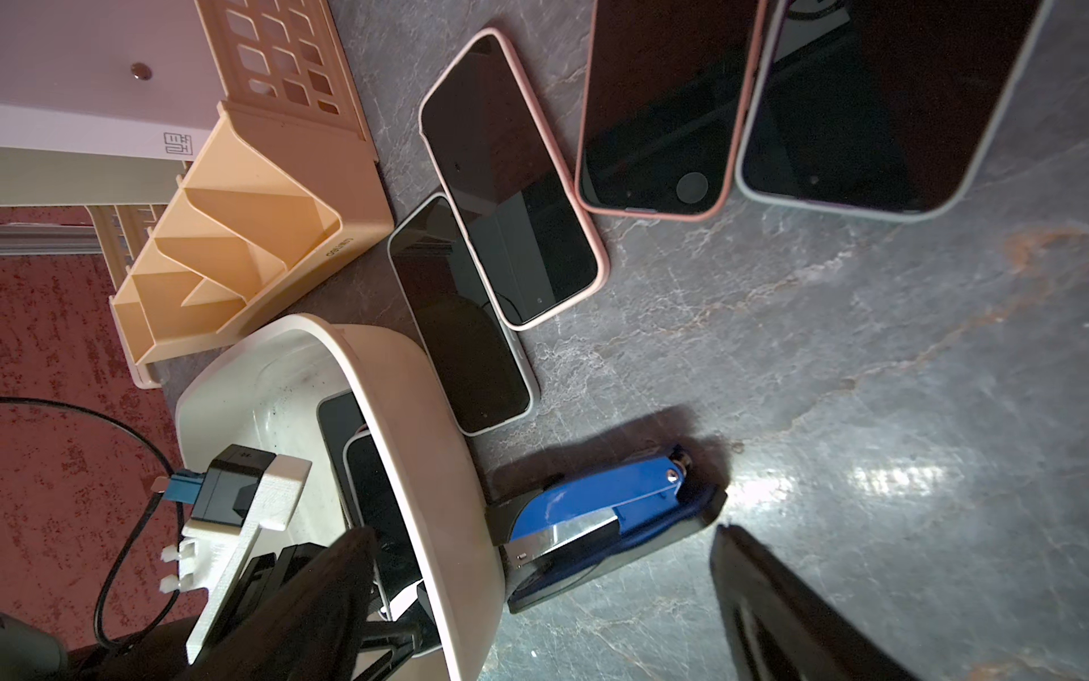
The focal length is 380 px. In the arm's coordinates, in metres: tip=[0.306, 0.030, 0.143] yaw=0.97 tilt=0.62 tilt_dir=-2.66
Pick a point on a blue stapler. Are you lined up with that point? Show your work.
Blue stapler: at (596, 501)
Spot straight below the gripper: (671, 393)
Error right in the image ≈ -0.031 m
Error up in the image ≈ -0.056 m
Image right, in the arm's axes = (cos(yaw), sin(yaw)) = (cos(0.97), sin(0.97)) = (0.565, 0.825)
Image up, in the arm's axes = (-sin(yaw), cos(yaw)) = (-0.825, 0.565)
Move = error right × image right + error up × image up = -0.031 × (0.565, 0.825) + (-0.056) × (-0.825, 0.565) = (0.029, -0.057) m
Target = tip + move = (0.306, 0.030) + (0.029, -0.057) = (0.335, -0.027) m
Length of the move = √(0.029² + (-0.057)²) = 0.064 m
Lined up (within 0.02 m)? 0.064 ≥ 0.02, so no
